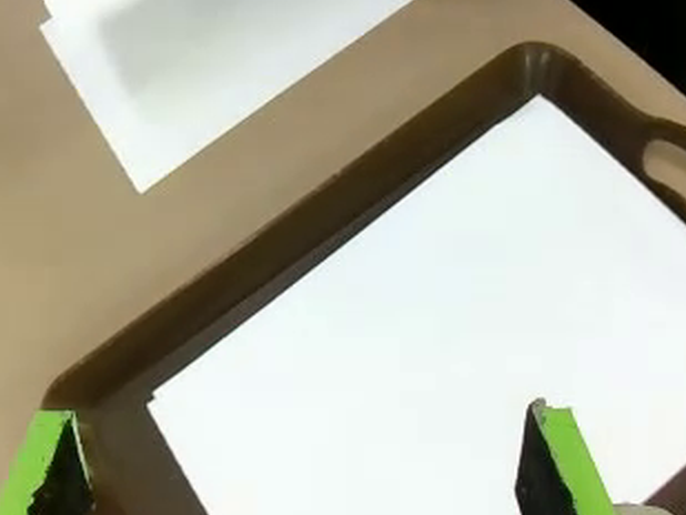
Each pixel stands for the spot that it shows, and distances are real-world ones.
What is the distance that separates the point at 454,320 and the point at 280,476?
0.126 m

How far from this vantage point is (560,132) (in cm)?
46.4

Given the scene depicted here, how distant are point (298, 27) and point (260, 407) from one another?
0.882 ft

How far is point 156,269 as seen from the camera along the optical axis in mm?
502

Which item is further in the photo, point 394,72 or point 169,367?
point 394,72

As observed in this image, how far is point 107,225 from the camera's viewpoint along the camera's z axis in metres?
0.524

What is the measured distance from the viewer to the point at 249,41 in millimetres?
555

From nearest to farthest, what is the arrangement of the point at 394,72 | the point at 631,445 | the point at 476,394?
the point at 631,445
the point at 476,394
the point at 394,72

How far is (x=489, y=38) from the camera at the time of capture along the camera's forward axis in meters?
0.510

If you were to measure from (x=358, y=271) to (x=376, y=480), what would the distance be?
0.393ft

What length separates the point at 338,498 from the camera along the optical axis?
1.355 ft

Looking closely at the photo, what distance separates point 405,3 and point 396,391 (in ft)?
0.890

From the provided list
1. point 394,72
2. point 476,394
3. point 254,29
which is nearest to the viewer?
point 476,394

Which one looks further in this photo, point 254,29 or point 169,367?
point 254,29

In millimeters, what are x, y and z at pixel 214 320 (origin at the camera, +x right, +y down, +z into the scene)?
(-75, 38, 468)

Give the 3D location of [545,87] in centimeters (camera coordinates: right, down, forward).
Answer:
(12.4, -10.2, 47.2)

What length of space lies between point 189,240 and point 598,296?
25.1 cm

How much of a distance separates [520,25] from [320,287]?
0.219 metres

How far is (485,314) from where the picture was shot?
43.4cm

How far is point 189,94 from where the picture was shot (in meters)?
0.550

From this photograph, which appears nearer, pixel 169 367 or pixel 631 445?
pixel 631 445

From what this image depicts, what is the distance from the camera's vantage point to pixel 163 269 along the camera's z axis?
0.500m

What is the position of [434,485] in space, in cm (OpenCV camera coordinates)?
(4.8, 11.8, 40.4)
